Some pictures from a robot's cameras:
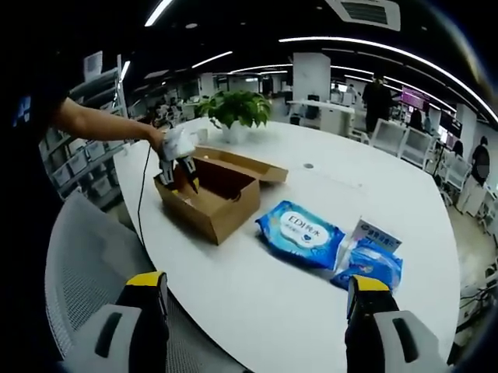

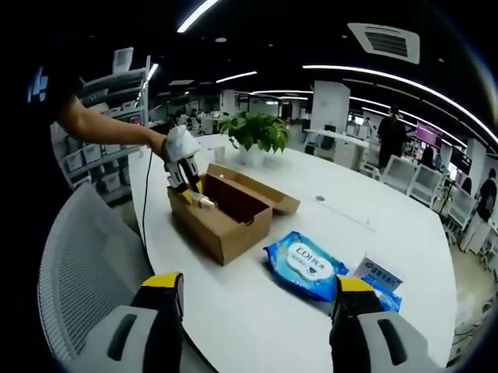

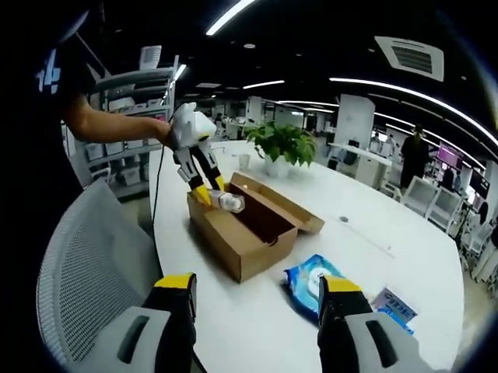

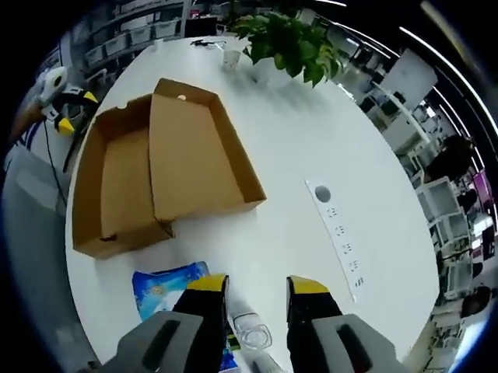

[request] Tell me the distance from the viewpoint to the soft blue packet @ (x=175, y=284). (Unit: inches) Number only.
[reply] 7.0
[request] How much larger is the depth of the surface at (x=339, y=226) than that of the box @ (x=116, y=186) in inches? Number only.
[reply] 3.1
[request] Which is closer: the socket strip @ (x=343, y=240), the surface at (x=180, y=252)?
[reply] surface at (x=180, y=252)
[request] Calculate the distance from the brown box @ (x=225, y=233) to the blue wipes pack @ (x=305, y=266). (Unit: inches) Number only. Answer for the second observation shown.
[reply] 6.7
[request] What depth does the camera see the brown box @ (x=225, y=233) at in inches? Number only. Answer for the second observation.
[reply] 11.7
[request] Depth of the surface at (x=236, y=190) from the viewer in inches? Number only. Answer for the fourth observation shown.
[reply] 11.0
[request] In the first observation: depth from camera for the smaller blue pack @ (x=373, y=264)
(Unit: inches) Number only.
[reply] 8.3
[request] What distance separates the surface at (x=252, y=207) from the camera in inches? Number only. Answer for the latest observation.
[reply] 10.5
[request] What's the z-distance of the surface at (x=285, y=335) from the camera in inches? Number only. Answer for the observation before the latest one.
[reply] 8.2
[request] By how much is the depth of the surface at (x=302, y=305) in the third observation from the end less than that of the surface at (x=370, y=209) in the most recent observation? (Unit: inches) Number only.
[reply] 4.0
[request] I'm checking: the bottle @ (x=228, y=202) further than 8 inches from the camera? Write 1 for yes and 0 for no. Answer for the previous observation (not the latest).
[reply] 1
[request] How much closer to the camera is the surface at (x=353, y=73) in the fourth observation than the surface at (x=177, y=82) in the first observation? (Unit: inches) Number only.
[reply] 59.7
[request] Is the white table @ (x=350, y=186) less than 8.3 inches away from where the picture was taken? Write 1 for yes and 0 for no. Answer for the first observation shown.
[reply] 0
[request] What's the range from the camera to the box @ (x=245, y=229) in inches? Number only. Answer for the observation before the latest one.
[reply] 18.3
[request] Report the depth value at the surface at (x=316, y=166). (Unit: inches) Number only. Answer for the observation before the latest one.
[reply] 46.9
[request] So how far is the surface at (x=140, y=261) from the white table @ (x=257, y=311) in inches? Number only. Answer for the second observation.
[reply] 11.1
